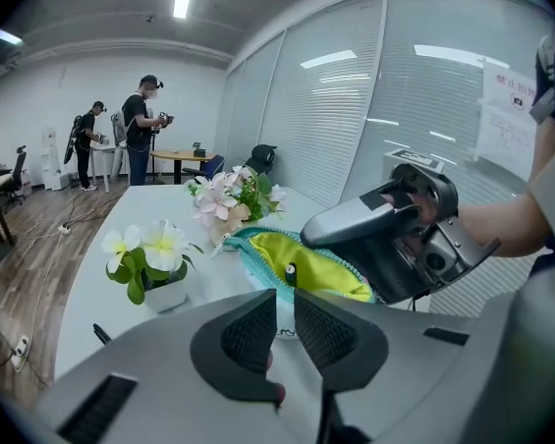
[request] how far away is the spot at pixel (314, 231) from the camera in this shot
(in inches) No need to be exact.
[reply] 5 in
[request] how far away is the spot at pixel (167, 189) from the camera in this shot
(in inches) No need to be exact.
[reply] 24 in
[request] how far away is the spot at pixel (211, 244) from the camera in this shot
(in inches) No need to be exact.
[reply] 14 in
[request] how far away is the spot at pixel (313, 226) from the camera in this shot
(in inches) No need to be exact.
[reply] 5 in
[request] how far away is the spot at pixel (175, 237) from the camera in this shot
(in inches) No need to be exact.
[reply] 7 in
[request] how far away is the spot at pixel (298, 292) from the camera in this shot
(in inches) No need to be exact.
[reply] 4 in
